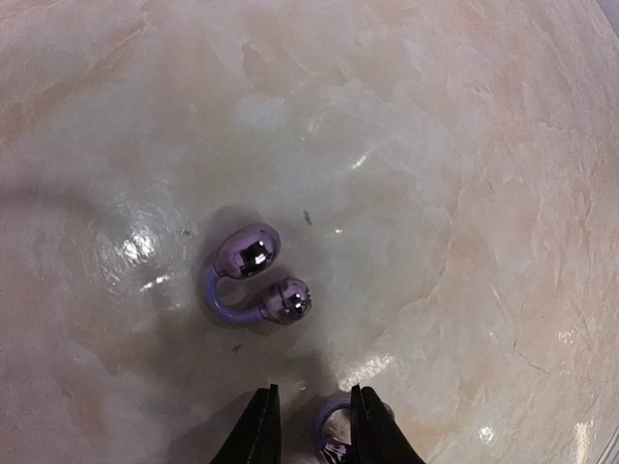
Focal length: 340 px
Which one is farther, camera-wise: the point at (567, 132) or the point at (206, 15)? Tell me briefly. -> The point at (567, 132) is the more distant one.
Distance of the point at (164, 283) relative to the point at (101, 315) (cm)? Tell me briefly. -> The distance is about 2.2 centimetres.
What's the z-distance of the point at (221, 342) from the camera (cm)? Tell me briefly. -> The camera is 9.4 centimetres from the point at (221, 342).
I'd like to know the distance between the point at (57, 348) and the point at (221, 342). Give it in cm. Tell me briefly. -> I'd say 5.1 centimetres.
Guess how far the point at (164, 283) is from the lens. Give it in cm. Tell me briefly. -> That's 9.1 centimetres.
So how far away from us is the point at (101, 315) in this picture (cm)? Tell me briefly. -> The point at (101, 315) sits about 8.3 centimetres away.
